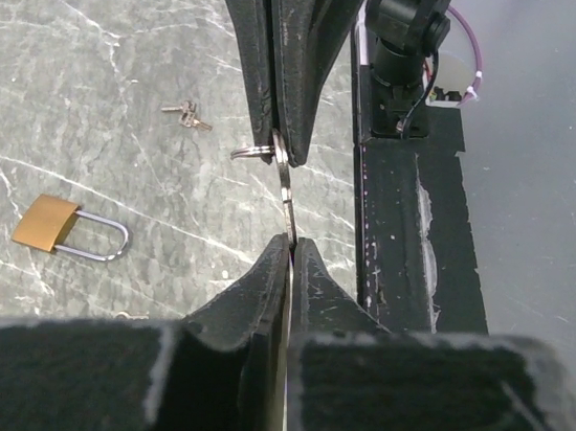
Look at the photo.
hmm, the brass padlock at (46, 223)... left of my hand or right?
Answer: left
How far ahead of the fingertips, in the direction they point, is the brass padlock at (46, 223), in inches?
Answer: 7.3
